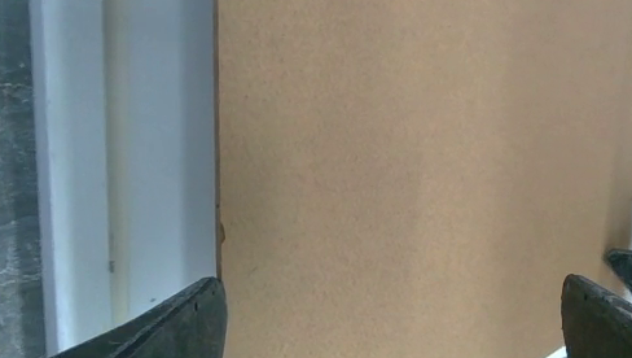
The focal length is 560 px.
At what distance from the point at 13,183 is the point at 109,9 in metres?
0.074

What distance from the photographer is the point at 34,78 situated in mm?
222

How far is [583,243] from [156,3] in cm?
30.9

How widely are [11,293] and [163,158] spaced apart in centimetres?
7.5

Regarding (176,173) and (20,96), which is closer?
(20,96)

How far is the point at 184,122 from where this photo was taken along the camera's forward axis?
0.250m

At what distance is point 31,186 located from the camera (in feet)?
0.731

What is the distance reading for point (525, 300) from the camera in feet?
1.081

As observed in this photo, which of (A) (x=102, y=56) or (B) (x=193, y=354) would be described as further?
(A) (x=102, y=56)

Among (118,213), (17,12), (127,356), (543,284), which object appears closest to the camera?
(127,356)

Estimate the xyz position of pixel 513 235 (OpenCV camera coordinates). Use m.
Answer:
(0.115, 0.032, 0.311)

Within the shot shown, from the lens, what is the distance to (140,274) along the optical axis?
9.68 inches

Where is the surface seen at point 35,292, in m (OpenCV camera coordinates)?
(-0.104, 0.043, 0.225)

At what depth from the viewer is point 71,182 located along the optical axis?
230 millimetres

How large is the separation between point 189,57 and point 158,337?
165mm

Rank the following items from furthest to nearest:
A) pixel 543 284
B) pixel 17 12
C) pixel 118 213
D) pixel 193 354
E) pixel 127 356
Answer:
pixel 543 284, pixel 118 213, pixel 17 12, pixel 193 354, pixel 127 356

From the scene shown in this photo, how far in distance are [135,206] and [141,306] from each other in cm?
4.3

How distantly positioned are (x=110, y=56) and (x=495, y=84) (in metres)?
0.179

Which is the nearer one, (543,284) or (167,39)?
(167,39)

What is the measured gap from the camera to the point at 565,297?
0.137m

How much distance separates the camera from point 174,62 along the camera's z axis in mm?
246

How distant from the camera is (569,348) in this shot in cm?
13.1

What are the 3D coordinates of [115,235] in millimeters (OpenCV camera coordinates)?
(-79, 23, 240)
